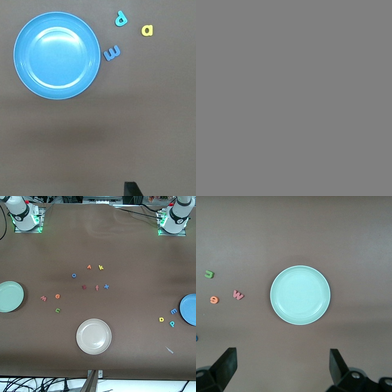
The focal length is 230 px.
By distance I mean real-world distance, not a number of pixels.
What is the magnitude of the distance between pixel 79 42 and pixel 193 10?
0.895 feet

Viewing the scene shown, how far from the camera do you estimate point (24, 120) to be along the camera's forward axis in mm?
567

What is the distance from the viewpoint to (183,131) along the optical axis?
619 millimetres

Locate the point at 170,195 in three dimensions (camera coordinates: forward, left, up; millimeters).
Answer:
(654, -196, -267)

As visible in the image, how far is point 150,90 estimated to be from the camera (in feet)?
1.928

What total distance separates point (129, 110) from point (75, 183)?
0.242 meters

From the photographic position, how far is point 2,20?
0.513m

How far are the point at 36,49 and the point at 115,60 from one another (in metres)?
0.187

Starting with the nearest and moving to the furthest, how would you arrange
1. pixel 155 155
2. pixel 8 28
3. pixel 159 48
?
pixel 8 28 < pixel 159 48 < pixel 155 155

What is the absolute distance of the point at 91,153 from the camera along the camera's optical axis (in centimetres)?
60.4

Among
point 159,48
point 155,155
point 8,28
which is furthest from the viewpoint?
point 155,155

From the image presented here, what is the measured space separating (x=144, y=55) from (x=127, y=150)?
0.246 m

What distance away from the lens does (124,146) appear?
2.001 feet

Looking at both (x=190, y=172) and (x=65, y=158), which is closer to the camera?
(x=65, y=158)

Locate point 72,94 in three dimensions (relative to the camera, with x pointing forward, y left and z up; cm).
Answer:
(54.5, 6.2, 0.8)

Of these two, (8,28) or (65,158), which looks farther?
(65,158)

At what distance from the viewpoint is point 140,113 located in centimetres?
59.6

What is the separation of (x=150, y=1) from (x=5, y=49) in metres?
0.353

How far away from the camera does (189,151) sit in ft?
2.075

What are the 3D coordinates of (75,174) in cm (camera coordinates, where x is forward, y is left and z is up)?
(61.1, 6.2, -20.4)

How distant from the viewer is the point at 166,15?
0.555m

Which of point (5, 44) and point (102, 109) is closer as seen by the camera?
point (5, 44)

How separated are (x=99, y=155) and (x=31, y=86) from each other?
0.819ft
